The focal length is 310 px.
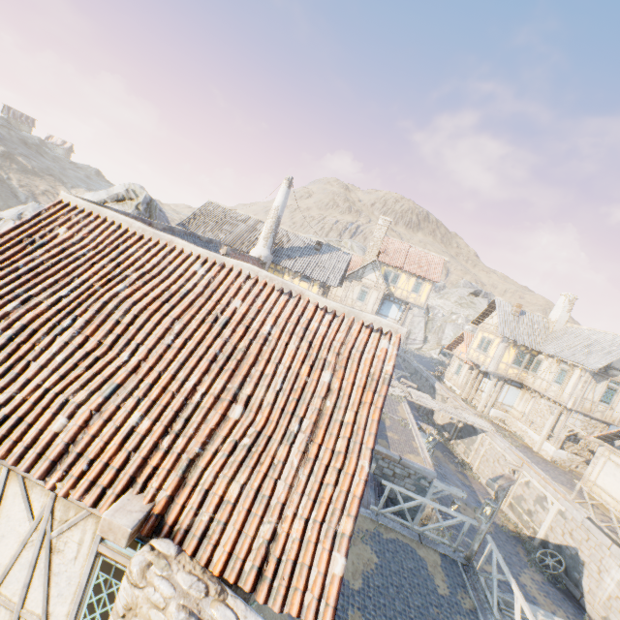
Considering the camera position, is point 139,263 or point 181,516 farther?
point 139,263

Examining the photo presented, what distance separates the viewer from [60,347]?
185 inches

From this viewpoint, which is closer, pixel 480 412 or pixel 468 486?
pixel 468 486

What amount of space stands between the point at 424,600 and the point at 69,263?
10.9m

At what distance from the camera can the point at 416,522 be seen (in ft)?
46.4

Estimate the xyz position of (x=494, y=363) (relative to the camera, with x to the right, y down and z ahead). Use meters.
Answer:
(15.34, 4.47, 25.77)

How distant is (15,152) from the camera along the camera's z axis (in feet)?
186

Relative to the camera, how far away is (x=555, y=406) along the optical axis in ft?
72.9

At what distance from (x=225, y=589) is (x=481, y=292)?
81760mm

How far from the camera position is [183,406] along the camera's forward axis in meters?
4.48

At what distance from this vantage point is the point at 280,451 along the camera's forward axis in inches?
170

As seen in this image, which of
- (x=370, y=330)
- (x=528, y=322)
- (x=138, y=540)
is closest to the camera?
(x=138, y=540)

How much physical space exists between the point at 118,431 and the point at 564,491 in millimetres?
22921

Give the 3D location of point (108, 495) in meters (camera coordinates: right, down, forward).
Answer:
(-2.43, 2.23, 3.73)

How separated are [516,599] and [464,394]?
24.3m

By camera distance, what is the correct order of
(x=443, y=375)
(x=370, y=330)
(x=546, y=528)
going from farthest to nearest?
(x=443, y=375), (x=546, y=528), (x=370, y=330)

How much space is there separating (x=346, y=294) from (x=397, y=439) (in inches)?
786

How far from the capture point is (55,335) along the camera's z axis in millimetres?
4805

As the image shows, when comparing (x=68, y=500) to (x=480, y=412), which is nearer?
(x=68, y=500)

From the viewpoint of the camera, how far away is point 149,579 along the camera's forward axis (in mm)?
3113

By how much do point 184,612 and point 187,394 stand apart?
2367 mm

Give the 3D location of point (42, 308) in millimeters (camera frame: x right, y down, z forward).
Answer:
(-4374, -24, 5062)

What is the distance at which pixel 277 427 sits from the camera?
451cm
